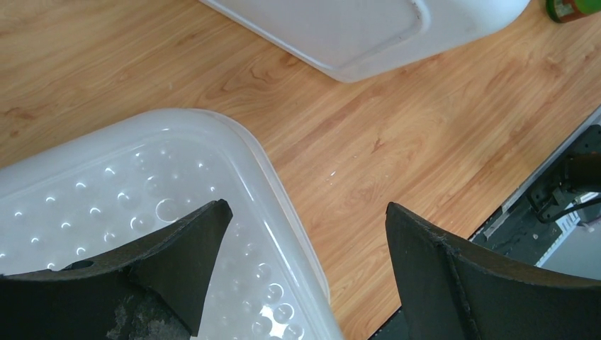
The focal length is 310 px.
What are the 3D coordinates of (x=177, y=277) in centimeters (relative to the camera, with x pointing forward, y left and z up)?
(9.6, 4.1, -3.3)

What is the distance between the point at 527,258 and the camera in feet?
1.60

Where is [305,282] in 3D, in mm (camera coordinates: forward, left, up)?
(234, 1, -84)

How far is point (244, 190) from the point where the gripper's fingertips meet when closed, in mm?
83

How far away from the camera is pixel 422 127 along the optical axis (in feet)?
1.44

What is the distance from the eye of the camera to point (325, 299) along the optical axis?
245 mm

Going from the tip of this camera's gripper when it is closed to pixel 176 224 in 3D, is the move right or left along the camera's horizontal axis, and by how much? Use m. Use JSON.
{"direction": "left", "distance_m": 0.046}

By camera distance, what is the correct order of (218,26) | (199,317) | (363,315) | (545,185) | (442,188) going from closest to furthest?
(199,317), (218,26), (363,315), (442,188), (545,185)

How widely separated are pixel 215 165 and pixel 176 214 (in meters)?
0.04

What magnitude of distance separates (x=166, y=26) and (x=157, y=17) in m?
0.01

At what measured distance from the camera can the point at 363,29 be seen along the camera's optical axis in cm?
24.5

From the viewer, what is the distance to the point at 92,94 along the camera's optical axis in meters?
0.32

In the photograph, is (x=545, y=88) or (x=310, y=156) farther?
(x=545, y=88)

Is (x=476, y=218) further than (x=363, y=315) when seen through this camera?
Yes

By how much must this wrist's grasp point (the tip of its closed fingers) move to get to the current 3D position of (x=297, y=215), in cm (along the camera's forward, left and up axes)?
(23.6, 0.9, -3.6)

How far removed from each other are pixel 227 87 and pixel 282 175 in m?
0.12

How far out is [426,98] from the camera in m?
0.44

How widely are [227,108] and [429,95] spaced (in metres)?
0.28

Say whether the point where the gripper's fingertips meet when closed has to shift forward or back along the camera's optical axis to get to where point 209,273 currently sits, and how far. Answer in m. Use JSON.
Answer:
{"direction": "back", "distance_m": 0.020}

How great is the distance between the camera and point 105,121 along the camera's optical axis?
0.33 metres

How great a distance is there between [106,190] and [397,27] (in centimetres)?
22.8

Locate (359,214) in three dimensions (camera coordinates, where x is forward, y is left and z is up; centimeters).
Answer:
(41.1, -7.2, -5.5)

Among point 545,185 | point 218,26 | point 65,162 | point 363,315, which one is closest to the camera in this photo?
point 65,162

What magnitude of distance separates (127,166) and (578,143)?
66.2cm

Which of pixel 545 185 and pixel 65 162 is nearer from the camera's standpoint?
pixel 65 162

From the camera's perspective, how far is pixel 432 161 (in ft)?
1.45

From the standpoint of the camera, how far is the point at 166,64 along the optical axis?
342 millimetres
